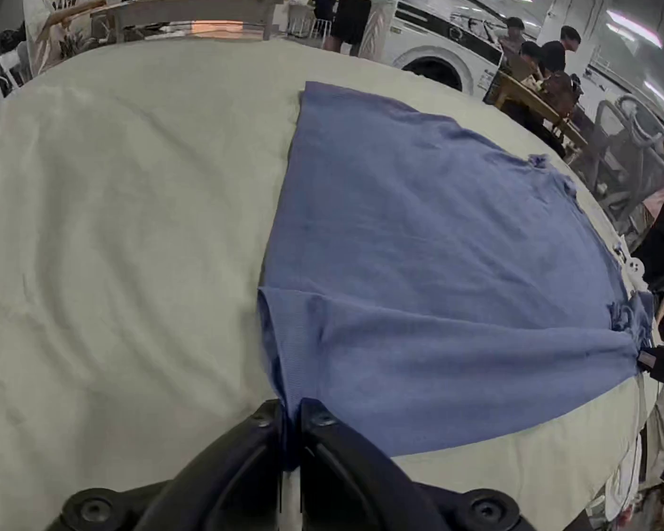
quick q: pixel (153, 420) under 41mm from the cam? No.
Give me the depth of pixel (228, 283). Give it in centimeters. 14.1cm or so.
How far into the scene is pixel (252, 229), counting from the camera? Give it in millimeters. It's roughly 166mm from the lens.
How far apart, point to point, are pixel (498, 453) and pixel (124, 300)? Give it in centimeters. 27.9cm or so.
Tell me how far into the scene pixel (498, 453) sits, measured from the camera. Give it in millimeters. The depth is 153mm.
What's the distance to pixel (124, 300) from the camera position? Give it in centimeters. It's roughly 11.6cm from the lens.
